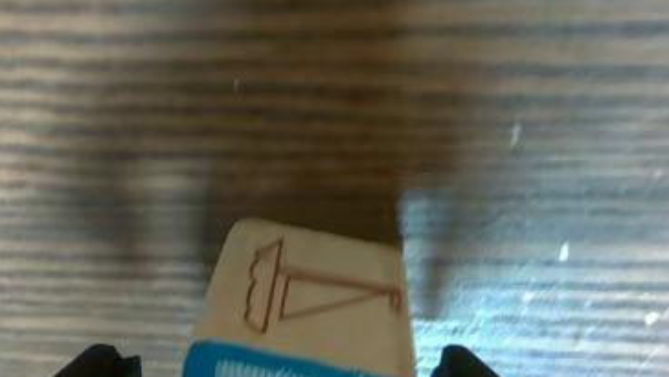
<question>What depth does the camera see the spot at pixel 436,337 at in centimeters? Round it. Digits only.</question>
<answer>11</answer>
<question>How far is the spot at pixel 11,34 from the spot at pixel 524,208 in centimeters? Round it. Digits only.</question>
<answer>9</answer>
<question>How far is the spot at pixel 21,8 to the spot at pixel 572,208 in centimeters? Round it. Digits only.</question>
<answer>9</answer>
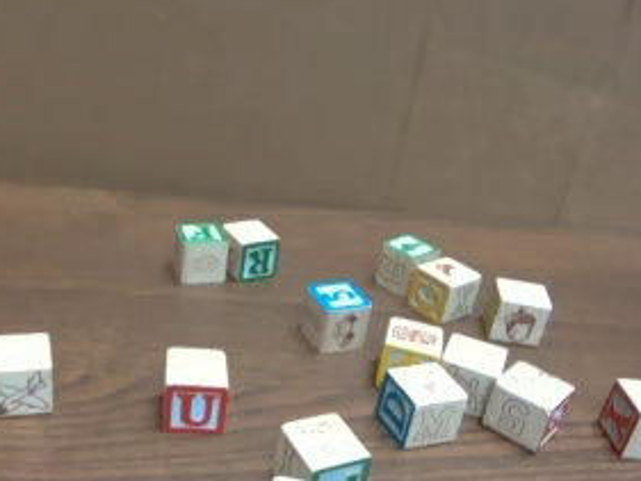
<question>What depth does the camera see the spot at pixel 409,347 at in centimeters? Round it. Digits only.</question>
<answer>39</answer>
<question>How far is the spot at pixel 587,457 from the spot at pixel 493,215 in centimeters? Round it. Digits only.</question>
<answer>30</answer>
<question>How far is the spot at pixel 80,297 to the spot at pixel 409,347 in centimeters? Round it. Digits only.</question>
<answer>20</answer>
